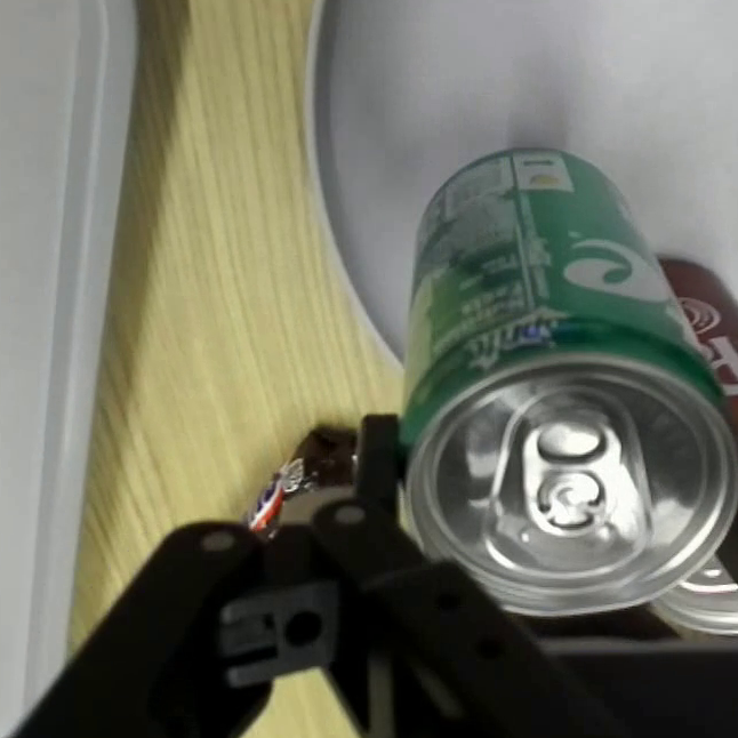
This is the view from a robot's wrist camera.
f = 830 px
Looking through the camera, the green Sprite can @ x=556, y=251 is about 15.8 centimeters away.
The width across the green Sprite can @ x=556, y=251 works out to 5.2 centimeters.
